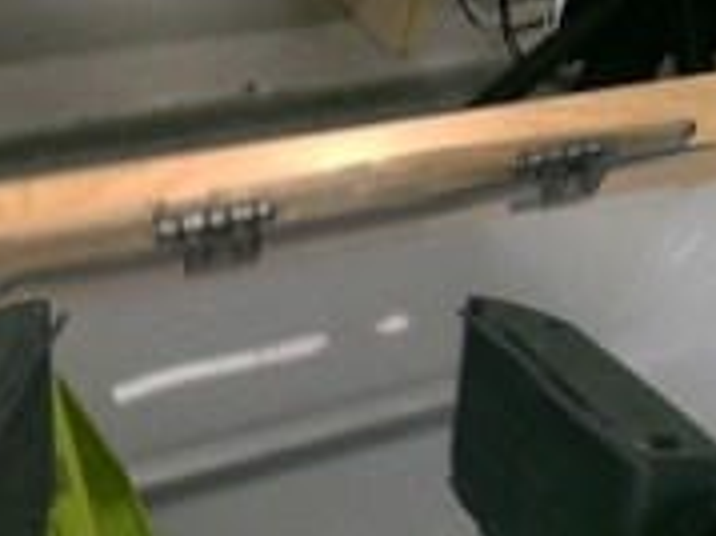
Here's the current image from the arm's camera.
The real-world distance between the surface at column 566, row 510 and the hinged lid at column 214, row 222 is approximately one hundred thirty-three millimetres.
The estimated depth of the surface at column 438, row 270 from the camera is three hundred fifty-four millimetres.
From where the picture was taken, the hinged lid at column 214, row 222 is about two hundred three millimetres away.
